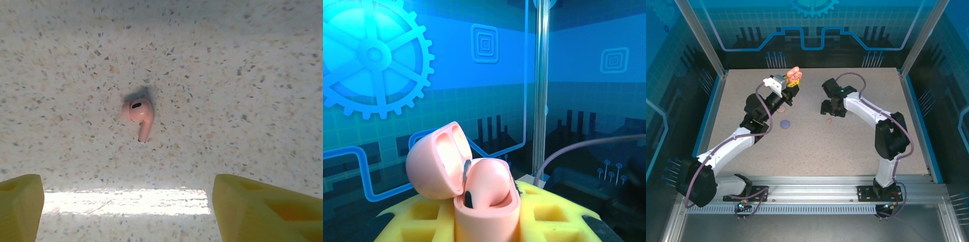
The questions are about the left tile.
whats the distance to the pale pink earbud at [138, 114] from the gripper fingers
I need it in centimeters. Use a full sentence.
Distance from the claw tips to the pale pink earbud at [138, 114] is estimated at 8.1 centimetres.
